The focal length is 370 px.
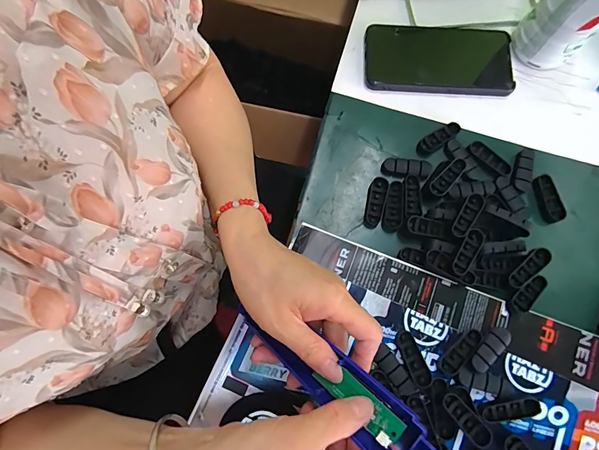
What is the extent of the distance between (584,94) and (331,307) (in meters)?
0.378

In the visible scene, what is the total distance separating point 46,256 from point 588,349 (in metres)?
0.425

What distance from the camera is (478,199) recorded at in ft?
1.153

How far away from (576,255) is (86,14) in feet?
1.468

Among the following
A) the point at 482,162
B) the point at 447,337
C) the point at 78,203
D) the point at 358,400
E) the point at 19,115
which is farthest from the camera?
the point at 482,162

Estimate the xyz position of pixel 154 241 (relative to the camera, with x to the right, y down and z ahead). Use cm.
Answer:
(-10.1, 1.1, 25.7)

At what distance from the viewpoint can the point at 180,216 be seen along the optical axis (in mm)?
270

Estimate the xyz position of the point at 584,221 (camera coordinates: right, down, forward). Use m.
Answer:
(0.287, -0.003, 0.374)

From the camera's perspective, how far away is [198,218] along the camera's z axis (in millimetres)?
294

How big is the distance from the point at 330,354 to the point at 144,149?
18.6 cm

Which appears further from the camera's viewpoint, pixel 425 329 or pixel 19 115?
pixel 425 329

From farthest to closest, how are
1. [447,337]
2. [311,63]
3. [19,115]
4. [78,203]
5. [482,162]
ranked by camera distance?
[311,63], [482,162], [447,337], [78,203], [19,115]

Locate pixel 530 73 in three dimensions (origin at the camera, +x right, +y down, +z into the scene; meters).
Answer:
(0.254, -0.167, 0.409)

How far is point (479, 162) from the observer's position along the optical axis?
375 mm

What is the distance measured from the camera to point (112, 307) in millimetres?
240

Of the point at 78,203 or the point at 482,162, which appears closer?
the point at 78,203

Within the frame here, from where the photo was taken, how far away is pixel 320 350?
0.853 feet

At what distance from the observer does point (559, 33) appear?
0.359 m

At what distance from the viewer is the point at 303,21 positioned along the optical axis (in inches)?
39.84

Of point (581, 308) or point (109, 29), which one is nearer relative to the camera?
point (109, 29)

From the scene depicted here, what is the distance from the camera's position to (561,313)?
0.342 metres

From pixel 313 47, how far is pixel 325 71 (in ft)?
0.265

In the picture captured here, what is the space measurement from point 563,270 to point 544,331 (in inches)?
2.58
